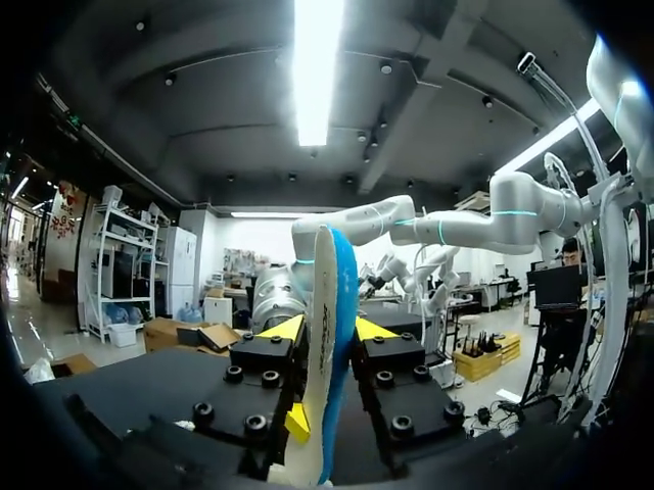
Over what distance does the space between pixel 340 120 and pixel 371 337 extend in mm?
3449

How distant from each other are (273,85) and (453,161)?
370.2 cm

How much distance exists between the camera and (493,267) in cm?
473.3

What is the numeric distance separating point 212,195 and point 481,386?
5.914 meters

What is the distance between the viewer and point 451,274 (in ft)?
4.839

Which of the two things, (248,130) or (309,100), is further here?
(248,130)

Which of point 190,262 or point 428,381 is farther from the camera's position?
point 190,262

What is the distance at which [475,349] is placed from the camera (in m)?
1.535

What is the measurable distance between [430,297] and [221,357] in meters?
1.813

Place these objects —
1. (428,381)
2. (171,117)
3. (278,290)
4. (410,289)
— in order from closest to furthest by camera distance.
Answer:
(428,381)
(278,290)
(410,289)
(171,117)

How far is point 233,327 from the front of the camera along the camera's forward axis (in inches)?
152.95

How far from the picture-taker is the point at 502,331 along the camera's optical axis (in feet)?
8.358

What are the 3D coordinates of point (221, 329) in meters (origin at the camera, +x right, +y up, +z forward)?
(-0.805, -0.672, 1.370)

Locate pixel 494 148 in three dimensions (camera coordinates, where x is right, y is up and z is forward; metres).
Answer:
(3.274, 1.806, 3.076)

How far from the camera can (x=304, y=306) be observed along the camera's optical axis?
0.338 metres

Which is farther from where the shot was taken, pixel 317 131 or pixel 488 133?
pixel 488 133

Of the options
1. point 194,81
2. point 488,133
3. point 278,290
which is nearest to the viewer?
point 278,290

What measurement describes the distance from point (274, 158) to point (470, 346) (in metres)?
4.347

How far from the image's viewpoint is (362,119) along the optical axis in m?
2.932

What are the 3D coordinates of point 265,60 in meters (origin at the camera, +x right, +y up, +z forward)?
(-0.750, 2.100, 1.805)

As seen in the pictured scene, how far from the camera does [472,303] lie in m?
1.895

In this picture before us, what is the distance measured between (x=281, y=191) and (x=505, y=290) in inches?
263.98

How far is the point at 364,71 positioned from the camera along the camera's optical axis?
2029mm
